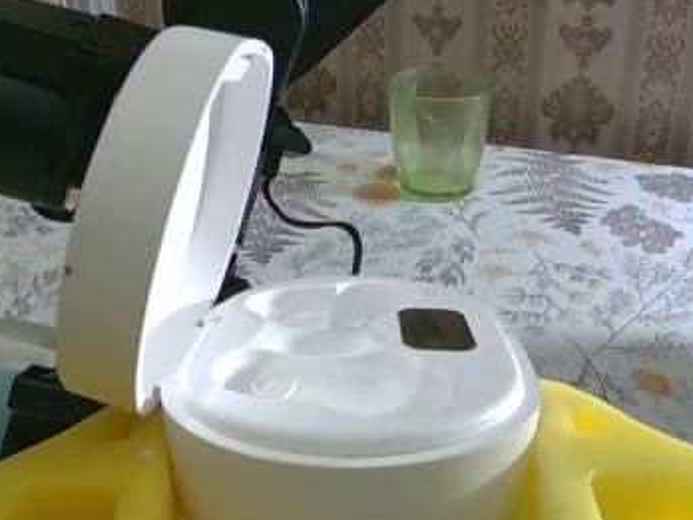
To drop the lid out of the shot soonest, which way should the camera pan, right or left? right
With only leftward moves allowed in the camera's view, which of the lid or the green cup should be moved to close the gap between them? the green cup
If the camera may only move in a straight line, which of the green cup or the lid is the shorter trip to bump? the lid
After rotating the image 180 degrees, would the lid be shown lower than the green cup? no
